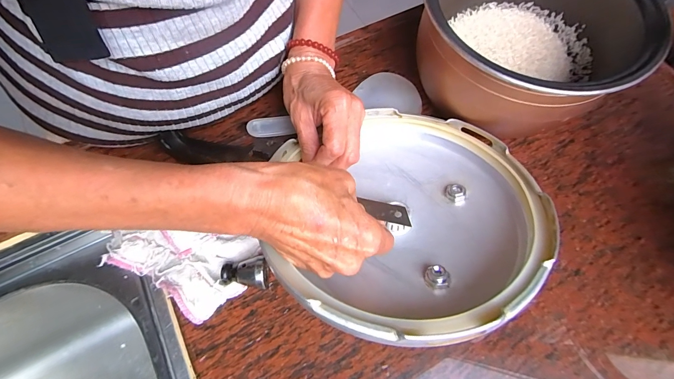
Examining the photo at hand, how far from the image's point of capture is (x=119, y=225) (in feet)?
0.555

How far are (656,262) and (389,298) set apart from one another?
0.261 metres

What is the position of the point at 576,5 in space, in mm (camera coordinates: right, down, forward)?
(249, -192, 331)

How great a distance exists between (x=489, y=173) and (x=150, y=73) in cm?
29.6

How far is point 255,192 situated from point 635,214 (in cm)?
35.9

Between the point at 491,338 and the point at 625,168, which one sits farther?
the point at 625,168

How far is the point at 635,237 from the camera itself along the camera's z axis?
0.983 feet

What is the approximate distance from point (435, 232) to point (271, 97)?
0.231 m

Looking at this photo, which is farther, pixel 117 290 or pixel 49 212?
pixel 117 290

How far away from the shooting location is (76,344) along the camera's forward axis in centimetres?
44.6

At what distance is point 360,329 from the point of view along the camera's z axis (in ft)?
0.597

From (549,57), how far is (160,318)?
476 millimetres

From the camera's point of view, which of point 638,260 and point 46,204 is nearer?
point 46,204

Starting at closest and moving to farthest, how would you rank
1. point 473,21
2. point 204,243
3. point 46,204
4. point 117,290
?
point 46,204 → point 204,243 → point 117,290 → point 473,21

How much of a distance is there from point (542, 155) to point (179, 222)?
34.8 centimetres

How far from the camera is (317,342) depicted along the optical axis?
0.264m

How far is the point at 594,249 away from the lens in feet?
0.977

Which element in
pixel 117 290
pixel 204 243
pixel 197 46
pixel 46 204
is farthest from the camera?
pixel 117 290

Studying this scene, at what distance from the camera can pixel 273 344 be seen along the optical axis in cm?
26.4

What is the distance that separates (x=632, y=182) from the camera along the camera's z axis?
0.322 metres

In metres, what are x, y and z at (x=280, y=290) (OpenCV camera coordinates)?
(-0.050, 0.089, 0.280)

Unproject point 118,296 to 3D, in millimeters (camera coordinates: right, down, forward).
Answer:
(-208, 102, 303)

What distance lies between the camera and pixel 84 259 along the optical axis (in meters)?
0.315
